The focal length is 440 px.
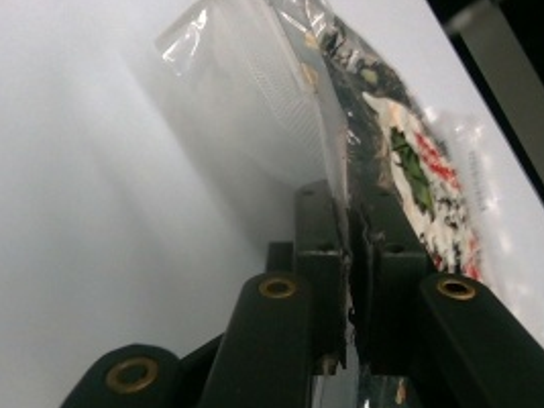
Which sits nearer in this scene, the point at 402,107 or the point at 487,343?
the point at 487,343

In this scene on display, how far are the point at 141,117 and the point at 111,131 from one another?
0.01 meters

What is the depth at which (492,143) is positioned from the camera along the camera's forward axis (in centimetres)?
35.6

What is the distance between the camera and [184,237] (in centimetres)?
15.7

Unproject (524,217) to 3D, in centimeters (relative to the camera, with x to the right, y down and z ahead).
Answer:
(20.4, 1.1, 34.6)

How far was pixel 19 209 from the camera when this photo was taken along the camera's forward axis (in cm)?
12.9

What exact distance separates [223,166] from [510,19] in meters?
1.65

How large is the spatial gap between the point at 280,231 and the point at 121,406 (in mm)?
134

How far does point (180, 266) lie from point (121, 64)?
0.08 m

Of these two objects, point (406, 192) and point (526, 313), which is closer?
point (406, 192)

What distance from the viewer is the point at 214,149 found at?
0.18 meters

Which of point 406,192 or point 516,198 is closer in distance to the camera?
point 406,192

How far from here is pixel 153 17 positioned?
0.602 ft

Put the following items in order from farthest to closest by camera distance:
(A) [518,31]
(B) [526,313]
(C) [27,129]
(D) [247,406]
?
(A) [518,31], (B) [526,313], (C) [27,129], (D) [247,406]

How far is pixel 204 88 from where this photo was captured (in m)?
0.18

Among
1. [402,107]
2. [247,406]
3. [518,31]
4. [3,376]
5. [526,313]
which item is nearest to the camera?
[247,406]

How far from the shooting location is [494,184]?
331mm

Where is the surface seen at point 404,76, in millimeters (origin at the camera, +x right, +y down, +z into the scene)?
(92, -88, 302)

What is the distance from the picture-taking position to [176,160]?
0.17 metres

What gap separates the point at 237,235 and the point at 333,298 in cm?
9.5

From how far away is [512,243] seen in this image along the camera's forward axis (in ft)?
1.03

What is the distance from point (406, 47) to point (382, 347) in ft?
0.95

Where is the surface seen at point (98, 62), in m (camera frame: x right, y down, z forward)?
(-0.062, -0.051, 0.161)
